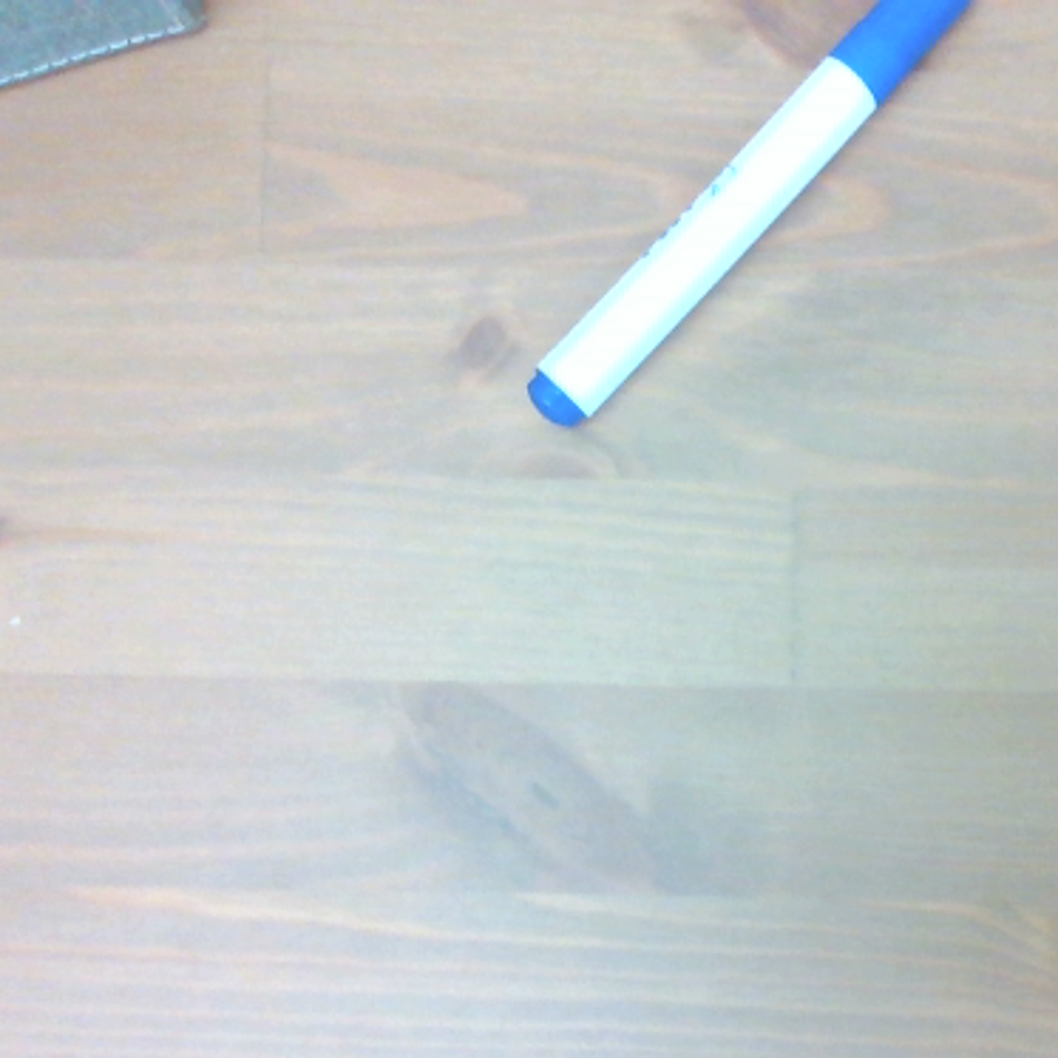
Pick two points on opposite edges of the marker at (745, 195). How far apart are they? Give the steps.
True span ≈ 1.5 cm
Endpoints: (722, 174), (774, 223)
Span in pixels = √((774 - 722)² + (223 - 174)²) = 71 px
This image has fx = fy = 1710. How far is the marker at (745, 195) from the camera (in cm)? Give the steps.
Distance from the camera = focal length × true span / span in pixels = 1710 × 1.5 / 71 = 36.1 cm
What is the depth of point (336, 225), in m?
0.38
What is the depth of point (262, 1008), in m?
0.38
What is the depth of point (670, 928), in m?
0.38
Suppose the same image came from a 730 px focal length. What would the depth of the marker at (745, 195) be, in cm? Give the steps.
Distance from the camera = focal length × true span / span in pixels = 730 × 1.5 / 71 = 15.4 cm
